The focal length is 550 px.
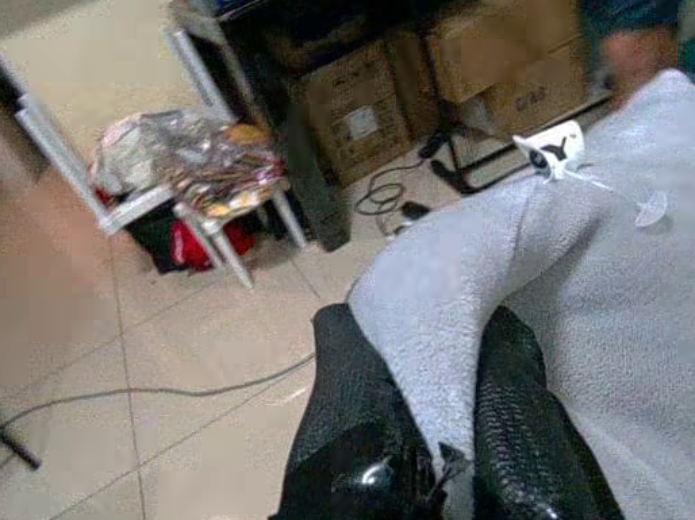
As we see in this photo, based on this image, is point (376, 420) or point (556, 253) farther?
point (556, 253)

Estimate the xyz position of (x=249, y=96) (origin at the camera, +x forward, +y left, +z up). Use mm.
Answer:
(1297, 226, 378)

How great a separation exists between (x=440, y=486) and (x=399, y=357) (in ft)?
0.05

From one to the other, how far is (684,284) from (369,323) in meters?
0.08

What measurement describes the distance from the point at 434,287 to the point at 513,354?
13mm

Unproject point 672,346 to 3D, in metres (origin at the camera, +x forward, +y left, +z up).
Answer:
(0.104, -0.064, -0.017)

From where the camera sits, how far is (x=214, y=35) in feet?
4.15

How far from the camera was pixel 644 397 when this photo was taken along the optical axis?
97 millimetres

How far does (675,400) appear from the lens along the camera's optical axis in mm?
99

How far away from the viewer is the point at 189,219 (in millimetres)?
1523

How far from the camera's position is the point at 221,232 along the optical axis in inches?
55.12

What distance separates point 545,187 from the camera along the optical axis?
0.11 m

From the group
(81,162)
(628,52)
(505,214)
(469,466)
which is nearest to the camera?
(469,466)

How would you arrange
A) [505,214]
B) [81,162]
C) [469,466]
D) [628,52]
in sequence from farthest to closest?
[81,162]
[628,52]
[505,214]
[469,466]

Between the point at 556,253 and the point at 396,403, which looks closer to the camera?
the point at 396,403

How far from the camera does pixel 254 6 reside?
117.7 cm

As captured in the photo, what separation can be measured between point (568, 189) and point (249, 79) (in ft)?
4.02

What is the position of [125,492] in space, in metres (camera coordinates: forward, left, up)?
(1.152, 0.458, -0.481)

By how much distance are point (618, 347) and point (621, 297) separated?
0.41 inches

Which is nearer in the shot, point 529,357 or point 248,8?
point 529,357

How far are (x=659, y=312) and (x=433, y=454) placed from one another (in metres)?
0.07

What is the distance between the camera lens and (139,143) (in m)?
1.60

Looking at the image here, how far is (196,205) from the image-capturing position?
1363 mm
